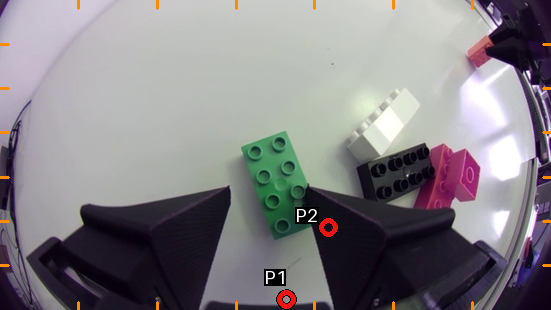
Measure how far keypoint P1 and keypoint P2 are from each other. 0.079 m
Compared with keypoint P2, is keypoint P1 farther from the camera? yes
